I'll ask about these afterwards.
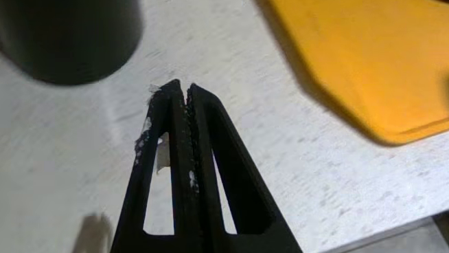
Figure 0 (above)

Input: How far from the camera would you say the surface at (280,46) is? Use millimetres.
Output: 416 millimetres
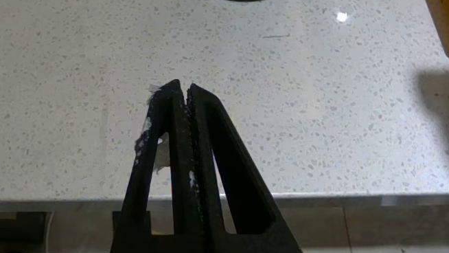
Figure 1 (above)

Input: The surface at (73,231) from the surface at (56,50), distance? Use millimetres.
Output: 850 millimetres
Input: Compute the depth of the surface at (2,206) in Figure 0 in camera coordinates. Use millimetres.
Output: 316 millimetres
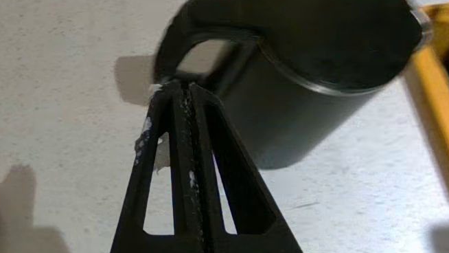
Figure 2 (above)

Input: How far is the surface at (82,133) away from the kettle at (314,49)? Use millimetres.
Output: 250 millimetres
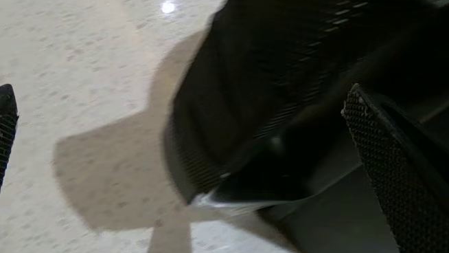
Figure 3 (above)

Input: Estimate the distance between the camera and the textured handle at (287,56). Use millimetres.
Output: 109 millimetres
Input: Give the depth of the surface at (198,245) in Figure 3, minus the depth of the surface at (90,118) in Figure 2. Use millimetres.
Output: -234 millimetres
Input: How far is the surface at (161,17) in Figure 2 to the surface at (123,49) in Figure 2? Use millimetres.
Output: 60 millimetres
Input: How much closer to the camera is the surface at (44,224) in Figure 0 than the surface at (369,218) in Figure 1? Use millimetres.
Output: 939 millimetres
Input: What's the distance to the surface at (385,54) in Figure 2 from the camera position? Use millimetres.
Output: 323 millimetres
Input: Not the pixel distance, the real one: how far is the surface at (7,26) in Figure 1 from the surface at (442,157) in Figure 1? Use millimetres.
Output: 393 millimetres
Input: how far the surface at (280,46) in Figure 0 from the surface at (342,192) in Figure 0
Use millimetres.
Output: 140 millimetres
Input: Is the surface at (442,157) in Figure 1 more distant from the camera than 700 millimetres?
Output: no
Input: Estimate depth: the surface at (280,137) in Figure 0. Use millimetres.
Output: 377 millimetres
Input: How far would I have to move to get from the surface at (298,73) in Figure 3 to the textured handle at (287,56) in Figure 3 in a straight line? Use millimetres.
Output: 5 millimetres
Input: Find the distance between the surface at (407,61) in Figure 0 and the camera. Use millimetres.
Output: 428 millimetres
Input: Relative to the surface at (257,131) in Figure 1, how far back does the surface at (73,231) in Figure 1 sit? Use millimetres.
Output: 740 millimetres
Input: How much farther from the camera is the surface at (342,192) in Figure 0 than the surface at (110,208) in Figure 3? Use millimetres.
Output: 153 millimetres
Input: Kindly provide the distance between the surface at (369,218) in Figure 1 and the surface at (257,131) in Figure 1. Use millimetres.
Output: 972 millimetres
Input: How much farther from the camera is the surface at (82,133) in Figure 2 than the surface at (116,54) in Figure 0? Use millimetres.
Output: 83 millimetres
